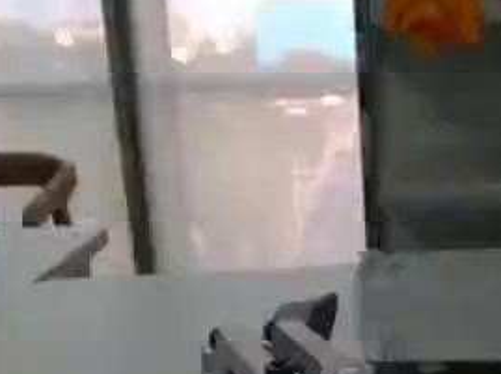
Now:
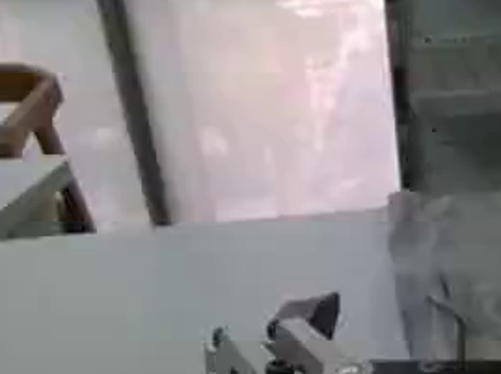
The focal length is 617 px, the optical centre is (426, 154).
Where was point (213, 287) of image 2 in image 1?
[224, 307]
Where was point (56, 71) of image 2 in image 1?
[68, 160]
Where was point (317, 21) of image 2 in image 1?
[304, 126]
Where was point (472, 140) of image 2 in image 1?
[432, 234]
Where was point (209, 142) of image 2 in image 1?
[199, 228]
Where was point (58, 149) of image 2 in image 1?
[68, 228]
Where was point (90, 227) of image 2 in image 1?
hidden
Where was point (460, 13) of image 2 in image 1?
[426, 125]
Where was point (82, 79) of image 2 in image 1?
[91, 167]
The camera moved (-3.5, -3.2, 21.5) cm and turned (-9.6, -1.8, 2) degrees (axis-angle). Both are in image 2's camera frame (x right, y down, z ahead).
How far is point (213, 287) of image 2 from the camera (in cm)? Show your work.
Match in image 1: (224, 307)
Lens distortion: small
Without the rotation = (224, 307) rotated by (9.6, 1.8, -2) degrees = (254, 206)
Disparity in y = 206 - 287 = -81 px
Pixels from centre = 206 - 154 = 52 px
Depth = (focal length * move down - pixels from centre * move ahead) / disparity = (617 * (-3.2) - 52 * 21.5) / (-81) = (-1974.4 - 1118) / (-81) = -3092.4 / (-81) = 38.2 cm
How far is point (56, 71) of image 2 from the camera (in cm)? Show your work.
Match in image 1: (68, 160)
Lens distortion: small
Without the rotation = (68, 160) rotated by (9.6, 1.8, -2) degrees = (88, 69)
Disparity in x = 88 - 56 = 32 px
Pixels from centre = 88 - 426 = -338 px
Depth = (focal length * move right - pixels from centre * move ahead) / disparity = (617 * (-3.5) - (-338) * 21.5) / 32 = (-2159.5 - (-7267)) / 32 = 5107.5 / 32 = 159.6 cm
